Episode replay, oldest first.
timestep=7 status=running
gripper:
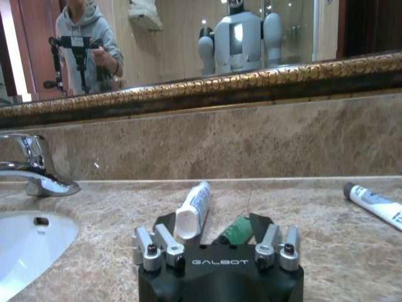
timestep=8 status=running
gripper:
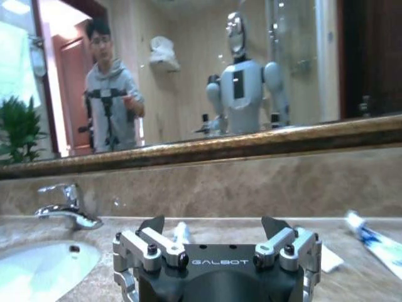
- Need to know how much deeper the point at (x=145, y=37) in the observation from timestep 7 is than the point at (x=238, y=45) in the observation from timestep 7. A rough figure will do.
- 53 inches
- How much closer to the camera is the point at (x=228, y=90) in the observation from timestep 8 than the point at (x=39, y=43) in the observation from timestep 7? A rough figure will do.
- 26 inches
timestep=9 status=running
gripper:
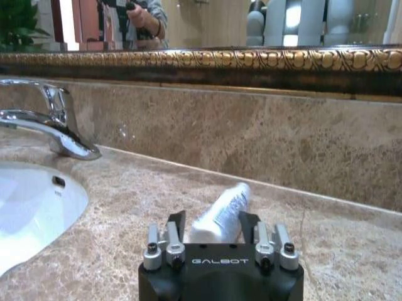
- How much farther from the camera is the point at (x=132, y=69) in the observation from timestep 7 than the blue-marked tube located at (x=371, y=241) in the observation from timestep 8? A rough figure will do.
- 74 inches
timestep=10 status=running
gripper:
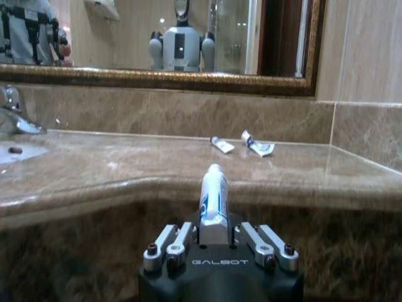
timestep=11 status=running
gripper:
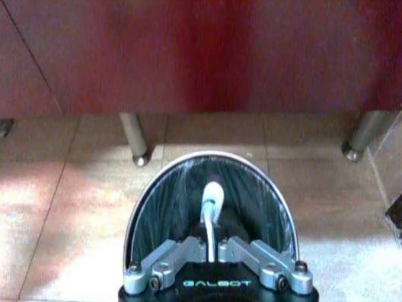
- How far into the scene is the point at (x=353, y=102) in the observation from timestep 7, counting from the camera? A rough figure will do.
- 16 inches
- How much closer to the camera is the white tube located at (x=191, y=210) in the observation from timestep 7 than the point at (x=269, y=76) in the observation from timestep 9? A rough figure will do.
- 3 inches
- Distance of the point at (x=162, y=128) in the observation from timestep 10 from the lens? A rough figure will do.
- 30 inches
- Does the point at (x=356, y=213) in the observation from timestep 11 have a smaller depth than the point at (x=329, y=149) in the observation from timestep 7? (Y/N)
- N
